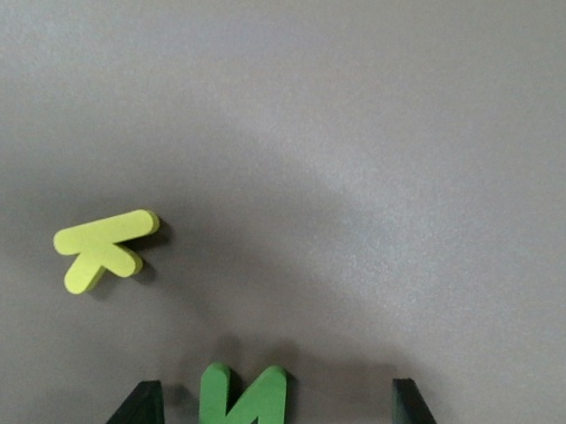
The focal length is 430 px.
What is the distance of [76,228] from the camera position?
14.5cm

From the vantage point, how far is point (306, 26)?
0.15m

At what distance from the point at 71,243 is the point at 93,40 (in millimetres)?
70

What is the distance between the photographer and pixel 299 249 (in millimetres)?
152

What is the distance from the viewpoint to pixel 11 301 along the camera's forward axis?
0.497 ft

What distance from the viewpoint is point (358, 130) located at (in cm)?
15.3

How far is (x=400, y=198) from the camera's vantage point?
153mm

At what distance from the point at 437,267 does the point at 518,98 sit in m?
0.07

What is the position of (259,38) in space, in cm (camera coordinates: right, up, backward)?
(-0.8, 6.1, -15.4)

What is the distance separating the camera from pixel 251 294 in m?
0.15

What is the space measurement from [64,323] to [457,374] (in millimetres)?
141

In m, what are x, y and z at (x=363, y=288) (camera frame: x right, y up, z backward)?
(0.029, -0.028, -0.152)

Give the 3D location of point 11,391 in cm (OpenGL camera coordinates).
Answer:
(-9.4, -6.2, -15.1)

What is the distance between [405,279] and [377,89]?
69mm

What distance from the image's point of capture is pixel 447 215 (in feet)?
0.50

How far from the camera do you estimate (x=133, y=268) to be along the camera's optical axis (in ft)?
0.48

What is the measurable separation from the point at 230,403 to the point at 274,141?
0.308 feet

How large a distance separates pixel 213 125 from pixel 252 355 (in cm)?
8.2
